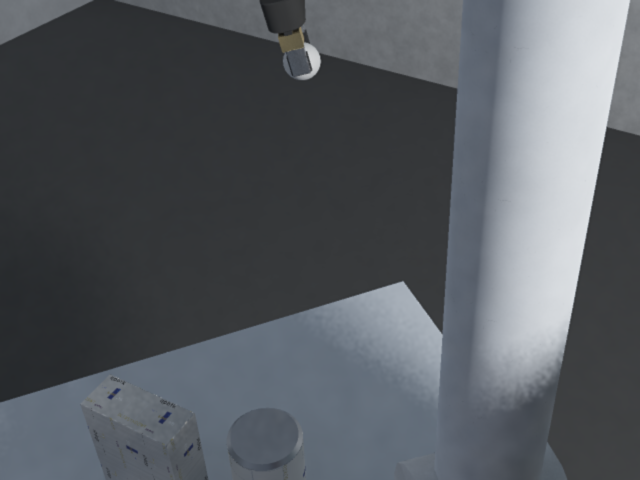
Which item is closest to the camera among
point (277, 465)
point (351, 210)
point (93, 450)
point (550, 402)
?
point (550, 402)

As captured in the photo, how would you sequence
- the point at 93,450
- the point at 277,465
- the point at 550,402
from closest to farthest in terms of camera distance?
the point at 550,402, the point at 277,465, the point at 93,450

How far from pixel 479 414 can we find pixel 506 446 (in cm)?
3.2

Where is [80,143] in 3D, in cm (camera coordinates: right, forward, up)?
(-90.7, 301.8, 36.5)

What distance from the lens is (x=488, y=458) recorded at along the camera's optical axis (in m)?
0.524

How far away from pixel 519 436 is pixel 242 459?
0.321 m

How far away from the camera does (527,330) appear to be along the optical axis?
1.494 feet

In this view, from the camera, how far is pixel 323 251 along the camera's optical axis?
8.111ft

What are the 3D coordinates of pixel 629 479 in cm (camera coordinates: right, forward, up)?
(70.2, 180.6, -54.3)

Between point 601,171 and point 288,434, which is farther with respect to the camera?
point 601,171

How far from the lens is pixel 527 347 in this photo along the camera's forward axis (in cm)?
46.3

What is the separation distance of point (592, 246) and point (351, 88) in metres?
1.272

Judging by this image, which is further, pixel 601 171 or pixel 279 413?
pixel 601 171

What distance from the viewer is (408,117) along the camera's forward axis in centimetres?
308.9

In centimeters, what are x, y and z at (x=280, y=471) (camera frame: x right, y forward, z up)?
(-3.7, 74.9, -21.8)

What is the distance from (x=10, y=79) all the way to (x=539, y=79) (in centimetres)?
346.1

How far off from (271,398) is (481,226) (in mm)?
574

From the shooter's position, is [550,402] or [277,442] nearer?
[550,402]

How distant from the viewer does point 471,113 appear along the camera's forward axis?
397 mm

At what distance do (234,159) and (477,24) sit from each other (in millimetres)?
2563

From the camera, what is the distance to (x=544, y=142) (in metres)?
0.384

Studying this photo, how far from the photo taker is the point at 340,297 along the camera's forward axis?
230.7 cm

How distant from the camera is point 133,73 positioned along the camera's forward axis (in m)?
3.456
